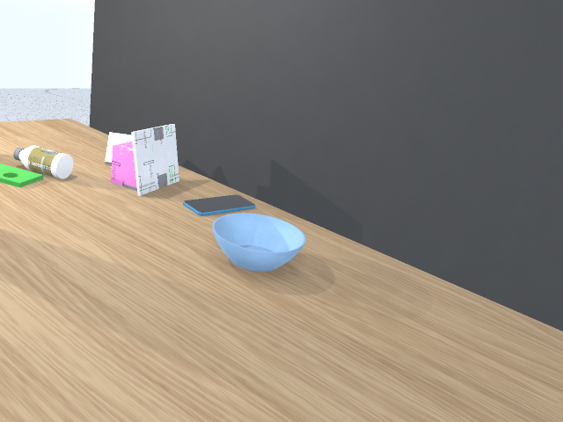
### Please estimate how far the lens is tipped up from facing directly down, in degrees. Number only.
70

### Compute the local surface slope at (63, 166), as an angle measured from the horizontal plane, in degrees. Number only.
90

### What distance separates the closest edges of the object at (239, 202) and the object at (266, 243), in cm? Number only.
13.1

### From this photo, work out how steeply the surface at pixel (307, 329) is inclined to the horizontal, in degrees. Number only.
0

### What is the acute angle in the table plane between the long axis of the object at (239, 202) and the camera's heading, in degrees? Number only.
45

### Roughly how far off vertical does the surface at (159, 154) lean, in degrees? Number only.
12

